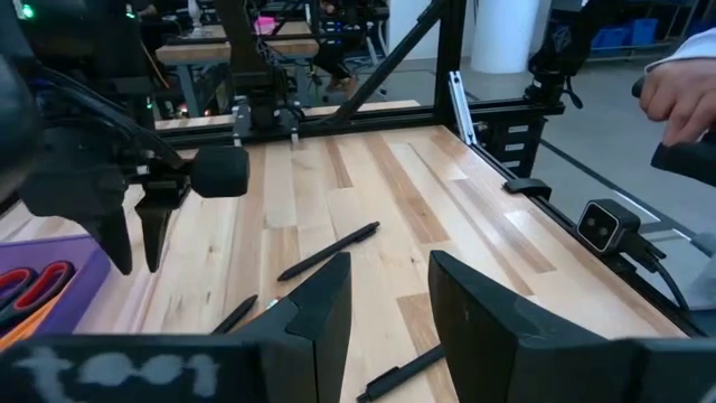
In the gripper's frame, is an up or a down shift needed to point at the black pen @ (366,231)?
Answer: Down
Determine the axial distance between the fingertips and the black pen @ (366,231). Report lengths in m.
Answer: 0.306 m
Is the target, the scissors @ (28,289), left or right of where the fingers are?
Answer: Left
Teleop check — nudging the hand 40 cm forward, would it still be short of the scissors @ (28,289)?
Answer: No
